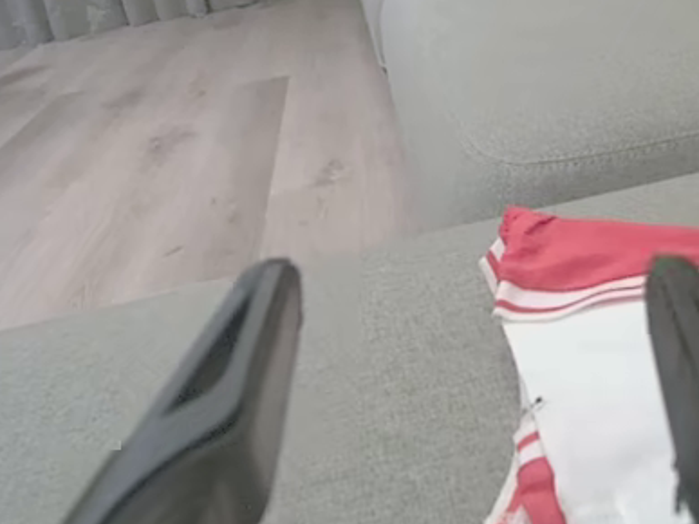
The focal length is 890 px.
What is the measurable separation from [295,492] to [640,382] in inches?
4.49

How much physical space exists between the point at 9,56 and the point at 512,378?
3570 mm

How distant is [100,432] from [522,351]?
167mm

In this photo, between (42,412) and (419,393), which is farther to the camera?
(42,412)

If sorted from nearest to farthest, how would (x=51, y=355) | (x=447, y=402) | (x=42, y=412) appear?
(x=447, y=402) < (x=42, y=412) < (x=51, y=355)

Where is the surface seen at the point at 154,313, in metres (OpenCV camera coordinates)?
(-0.095, 0.025, 0.459)

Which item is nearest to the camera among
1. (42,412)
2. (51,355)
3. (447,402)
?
(447,402)

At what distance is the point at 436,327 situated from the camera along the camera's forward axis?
0.358m

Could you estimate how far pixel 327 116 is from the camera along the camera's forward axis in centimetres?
197.4

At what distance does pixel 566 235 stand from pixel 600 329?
0.060 metres

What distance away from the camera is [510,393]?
306 millimetres

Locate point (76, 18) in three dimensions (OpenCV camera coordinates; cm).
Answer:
(-107.8, -97.6, 364.2)

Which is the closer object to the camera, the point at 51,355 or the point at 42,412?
the point at 42,412

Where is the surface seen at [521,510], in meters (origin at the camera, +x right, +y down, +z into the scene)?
(0.048, 0.069, 0.243)

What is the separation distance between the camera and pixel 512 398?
0.991ft

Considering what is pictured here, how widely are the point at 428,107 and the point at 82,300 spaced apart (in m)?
0.717

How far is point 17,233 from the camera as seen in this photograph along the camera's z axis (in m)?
1.700

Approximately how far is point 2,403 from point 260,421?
34.2 centimetres

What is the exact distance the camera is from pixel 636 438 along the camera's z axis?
240mm

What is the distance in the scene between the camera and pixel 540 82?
2.395 feet

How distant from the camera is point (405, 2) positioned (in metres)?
1.291

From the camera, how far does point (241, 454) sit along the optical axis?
0.270 ft
